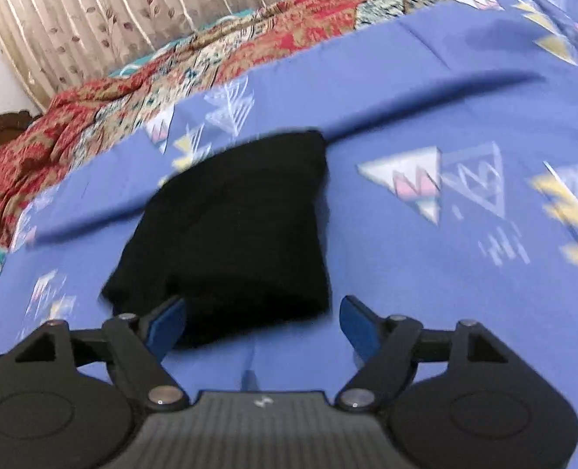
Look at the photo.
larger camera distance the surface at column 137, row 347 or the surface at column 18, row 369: the surface at column 137, row 347
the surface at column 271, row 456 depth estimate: 44 millimeters
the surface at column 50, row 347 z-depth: 69 millimeters
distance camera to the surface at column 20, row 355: 60 millimeters
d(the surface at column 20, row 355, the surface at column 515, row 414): 120 millimeters
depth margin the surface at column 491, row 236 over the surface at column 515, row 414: 142 millimeters
